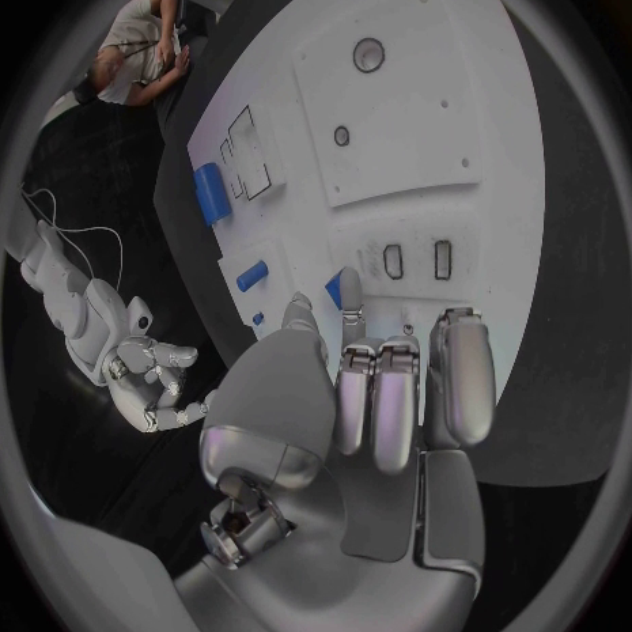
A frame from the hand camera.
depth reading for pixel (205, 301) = 35.4 cm
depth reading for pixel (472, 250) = 9.4 cm
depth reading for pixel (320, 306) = 19.9 cm
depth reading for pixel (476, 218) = 8.5 cm
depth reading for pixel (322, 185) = 13.8 cm
